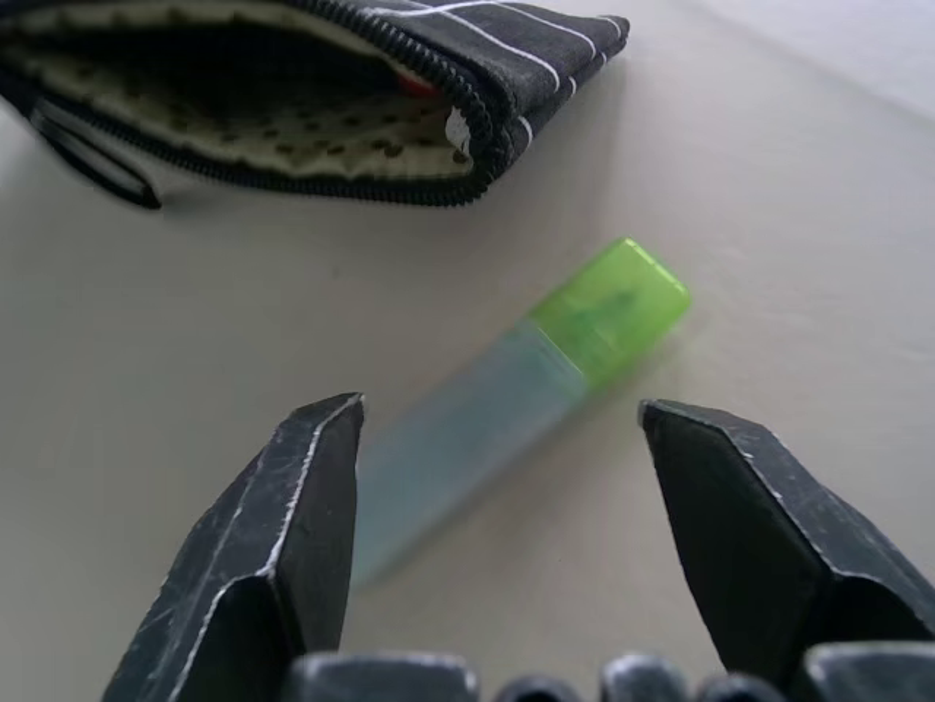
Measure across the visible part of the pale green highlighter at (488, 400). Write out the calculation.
True span ≈ 2.6 cm
Edge pixels: (463, 368), (527, 448)
Span in pixels = √((527 − 463)² + (448 − 368)²) = 102 px
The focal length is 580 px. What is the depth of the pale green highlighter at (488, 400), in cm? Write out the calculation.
Depth = focal length × true span ÷ span in pixels = 580 × 2.6 ÷ 102 = 14.8 cm
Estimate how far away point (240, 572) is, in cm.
5.8
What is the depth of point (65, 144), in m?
0.180
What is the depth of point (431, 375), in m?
0.152
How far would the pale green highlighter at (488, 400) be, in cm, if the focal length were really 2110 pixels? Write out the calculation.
Depth = focal length × true span ÷ span in pixels = 2110 × 2.6 ÷ 102 = 53.8 cm
